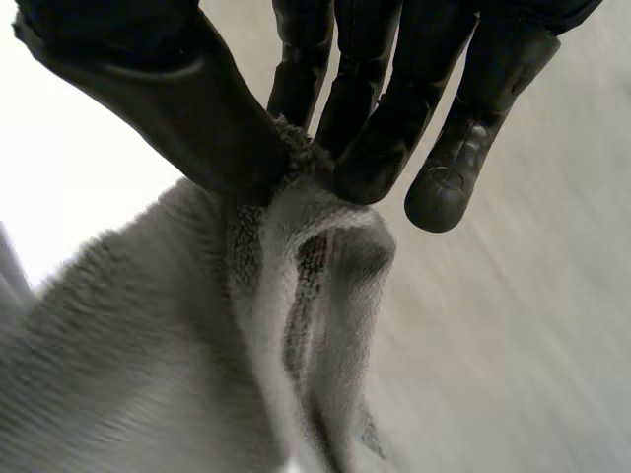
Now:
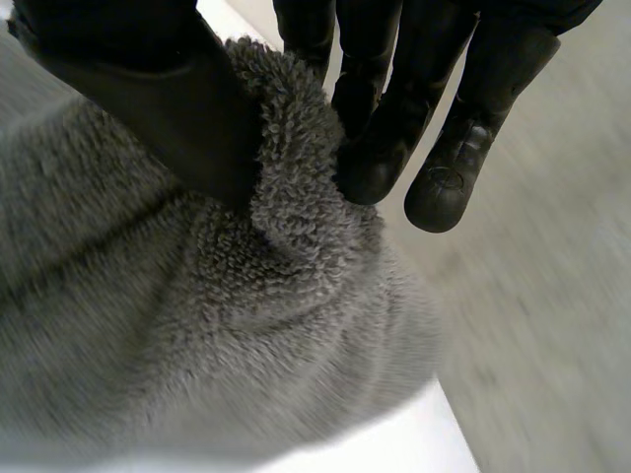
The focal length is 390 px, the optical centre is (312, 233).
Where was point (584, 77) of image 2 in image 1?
out of view
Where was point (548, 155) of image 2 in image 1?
out of view
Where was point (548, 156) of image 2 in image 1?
out of view
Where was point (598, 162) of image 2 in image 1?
out of view
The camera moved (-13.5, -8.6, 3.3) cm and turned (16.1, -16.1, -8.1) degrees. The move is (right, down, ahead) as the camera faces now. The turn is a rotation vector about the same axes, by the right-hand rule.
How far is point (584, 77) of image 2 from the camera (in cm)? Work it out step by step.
Same point in image 1: out of view, so can't triangulate
Estimated depth ≈ 58.0 cm
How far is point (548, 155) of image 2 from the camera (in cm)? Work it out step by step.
Same point in image 1: out of view, so can't triangulate
Estimated depth ≈ 59.2 cm
